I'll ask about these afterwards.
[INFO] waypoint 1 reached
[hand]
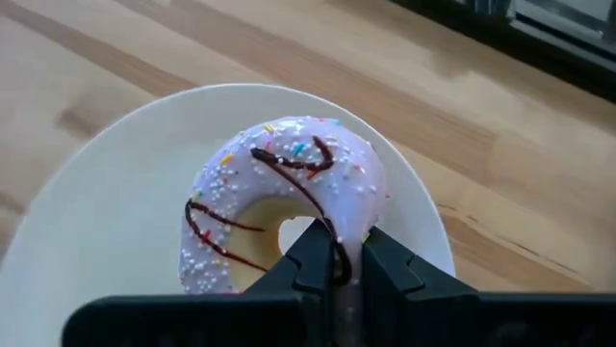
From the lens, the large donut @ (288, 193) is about 0.09 m away.
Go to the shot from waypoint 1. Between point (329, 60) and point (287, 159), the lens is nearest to point (287, 159).
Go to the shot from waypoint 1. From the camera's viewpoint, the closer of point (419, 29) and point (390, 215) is point (390, 215).
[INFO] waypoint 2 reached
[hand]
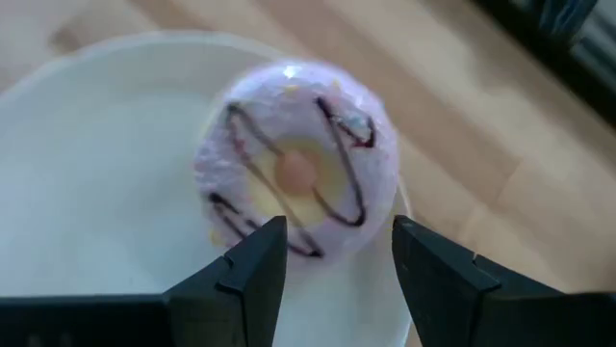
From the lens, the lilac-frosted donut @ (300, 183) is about 0.12 m away.
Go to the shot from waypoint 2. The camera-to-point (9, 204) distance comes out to 0.13 m.
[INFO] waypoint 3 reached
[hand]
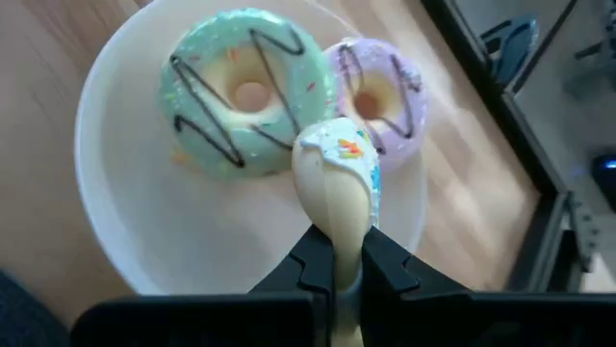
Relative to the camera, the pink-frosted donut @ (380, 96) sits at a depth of 0.19 m.
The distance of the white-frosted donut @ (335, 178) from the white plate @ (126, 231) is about 0.10 m.
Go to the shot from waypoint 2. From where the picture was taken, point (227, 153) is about 0.12 m away.
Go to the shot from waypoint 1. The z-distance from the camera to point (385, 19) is 0.21 m.
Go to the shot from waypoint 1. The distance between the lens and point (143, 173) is 0.16 m.
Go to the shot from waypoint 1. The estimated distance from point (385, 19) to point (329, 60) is 0.05 m.
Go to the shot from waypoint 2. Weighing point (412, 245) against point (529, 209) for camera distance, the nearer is point (412, 245).
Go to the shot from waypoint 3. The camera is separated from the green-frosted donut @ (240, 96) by 0.15 m.
